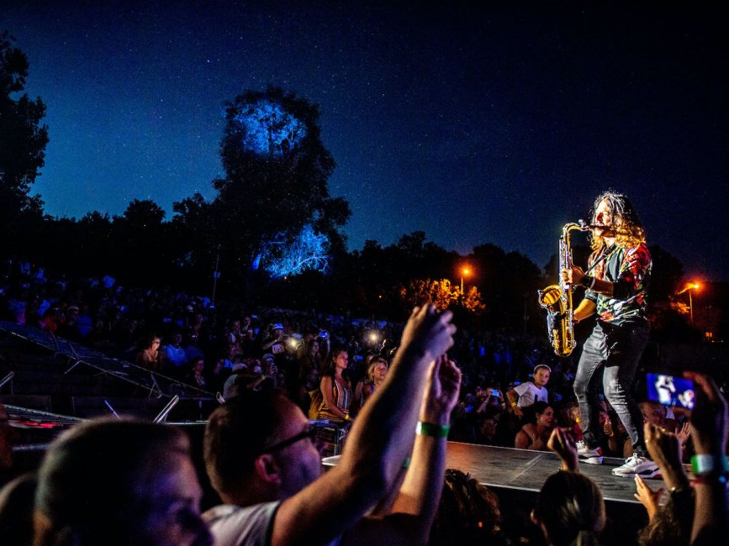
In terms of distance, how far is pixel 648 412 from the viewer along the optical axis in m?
5.17

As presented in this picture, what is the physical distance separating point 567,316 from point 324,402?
11.2 ft

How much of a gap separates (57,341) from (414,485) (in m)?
9.26

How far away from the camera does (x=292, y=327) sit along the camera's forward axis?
18230mm

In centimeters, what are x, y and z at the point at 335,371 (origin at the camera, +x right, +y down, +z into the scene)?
(-39, 134, 694)

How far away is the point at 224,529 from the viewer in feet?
4.56

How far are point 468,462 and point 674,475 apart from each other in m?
2.84

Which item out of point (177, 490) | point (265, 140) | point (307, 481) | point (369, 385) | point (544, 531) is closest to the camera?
point (177, 490)

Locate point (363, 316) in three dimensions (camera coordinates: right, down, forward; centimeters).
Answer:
(-7, 411, 4866)

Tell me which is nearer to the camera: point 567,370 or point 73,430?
point 73,430

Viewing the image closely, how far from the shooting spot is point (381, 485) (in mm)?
1183

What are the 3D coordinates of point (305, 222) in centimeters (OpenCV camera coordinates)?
(-363, -315, 3165)

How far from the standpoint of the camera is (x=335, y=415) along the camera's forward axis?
661cm

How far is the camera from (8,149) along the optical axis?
2472 cm

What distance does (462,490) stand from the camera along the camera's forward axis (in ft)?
9.30

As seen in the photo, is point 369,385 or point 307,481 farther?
point 369,385

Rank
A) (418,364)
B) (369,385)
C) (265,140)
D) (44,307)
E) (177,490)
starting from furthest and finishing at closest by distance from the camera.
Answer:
(265,140), (44,307), (369,385), (418,364), (177,490)

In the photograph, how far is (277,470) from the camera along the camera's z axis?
159 cm

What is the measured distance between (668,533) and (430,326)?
1.51 meters

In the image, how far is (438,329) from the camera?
4.60 ft

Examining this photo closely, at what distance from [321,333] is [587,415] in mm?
11712

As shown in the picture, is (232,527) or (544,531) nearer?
(232,527)

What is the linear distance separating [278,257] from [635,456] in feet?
93.6
